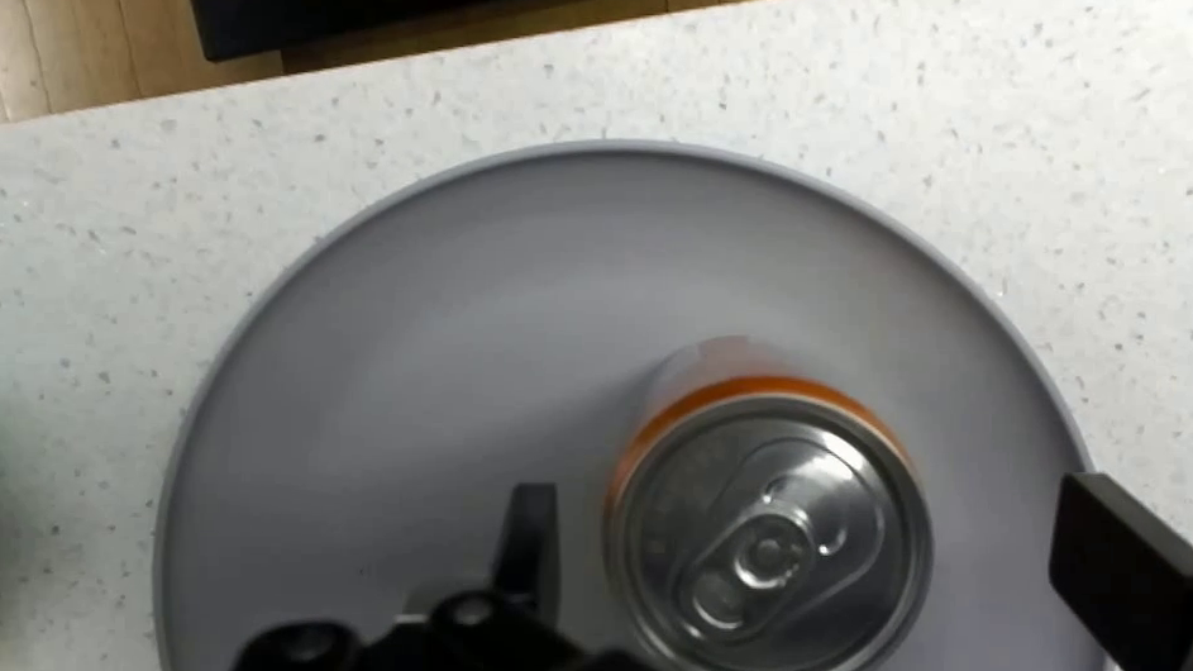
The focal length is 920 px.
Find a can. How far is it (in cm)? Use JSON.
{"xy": [768, 543], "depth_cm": 15.3}
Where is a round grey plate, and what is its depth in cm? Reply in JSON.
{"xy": [442, 356], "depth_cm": 25.8}
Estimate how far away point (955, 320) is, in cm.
23.8
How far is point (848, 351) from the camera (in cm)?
24.8
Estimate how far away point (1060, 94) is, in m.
0.236
